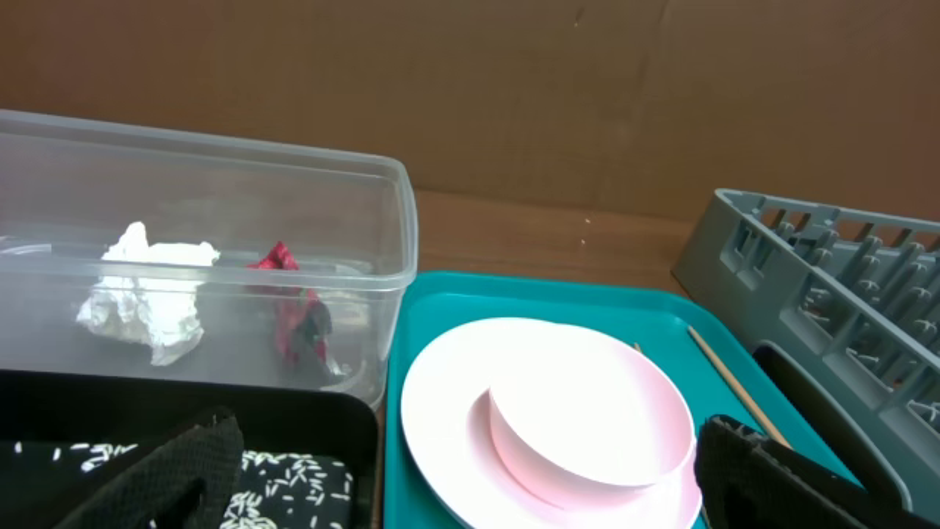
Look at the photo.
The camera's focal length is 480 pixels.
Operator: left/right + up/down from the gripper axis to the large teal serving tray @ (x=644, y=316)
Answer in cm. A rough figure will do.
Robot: right 16, then down 17
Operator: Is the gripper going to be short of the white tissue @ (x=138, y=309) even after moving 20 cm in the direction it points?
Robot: No
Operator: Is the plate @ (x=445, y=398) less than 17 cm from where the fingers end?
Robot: No
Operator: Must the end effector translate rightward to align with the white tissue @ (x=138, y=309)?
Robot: No
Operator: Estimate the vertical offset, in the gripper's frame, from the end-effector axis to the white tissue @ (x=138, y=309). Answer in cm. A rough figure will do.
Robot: down 5
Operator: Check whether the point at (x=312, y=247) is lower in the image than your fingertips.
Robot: No
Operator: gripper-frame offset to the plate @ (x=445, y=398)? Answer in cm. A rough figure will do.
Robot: left 2, then down 14, then forward 16
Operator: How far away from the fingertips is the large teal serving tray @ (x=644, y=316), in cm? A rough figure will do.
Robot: 39
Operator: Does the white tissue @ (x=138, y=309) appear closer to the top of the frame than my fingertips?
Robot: Yes
